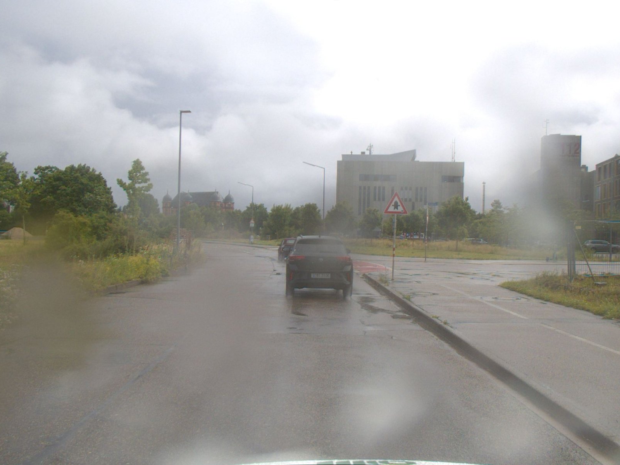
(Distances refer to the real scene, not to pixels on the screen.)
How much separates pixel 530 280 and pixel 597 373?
12.9 metres

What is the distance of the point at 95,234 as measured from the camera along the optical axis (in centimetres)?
3157

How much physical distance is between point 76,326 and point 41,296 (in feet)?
7.29

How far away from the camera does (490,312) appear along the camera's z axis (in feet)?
39.8

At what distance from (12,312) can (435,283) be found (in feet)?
41.0

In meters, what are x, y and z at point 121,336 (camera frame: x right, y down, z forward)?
(-2.90, 1.53, 9.77)

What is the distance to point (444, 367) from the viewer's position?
7.62m

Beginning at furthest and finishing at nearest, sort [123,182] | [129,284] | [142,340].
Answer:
[123,182] → [129,284] → [142,340]

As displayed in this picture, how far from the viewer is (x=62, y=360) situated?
7.91 meters

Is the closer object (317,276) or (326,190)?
(317,276)

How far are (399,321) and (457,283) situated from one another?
7953mm

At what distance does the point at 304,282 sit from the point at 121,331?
5.97 m

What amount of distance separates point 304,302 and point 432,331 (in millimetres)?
4868

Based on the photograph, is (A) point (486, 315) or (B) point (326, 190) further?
(B) point (326, 190)

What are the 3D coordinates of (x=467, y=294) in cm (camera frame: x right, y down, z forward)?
(404, 152, 1596)

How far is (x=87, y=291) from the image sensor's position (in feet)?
52.0

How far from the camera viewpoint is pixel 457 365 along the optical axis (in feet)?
25.0

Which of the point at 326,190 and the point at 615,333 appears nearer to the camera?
the point at 615,333

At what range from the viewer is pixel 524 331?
32.0 feet

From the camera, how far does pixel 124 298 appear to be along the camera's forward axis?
15597mm

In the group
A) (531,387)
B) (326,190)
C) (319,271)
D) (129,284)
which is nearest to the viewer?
(531,387)

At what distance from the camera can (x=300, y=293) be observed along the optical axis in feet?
50.8

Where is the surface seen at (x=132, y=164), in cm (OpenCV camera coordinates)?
(-1028, -374, 3662)
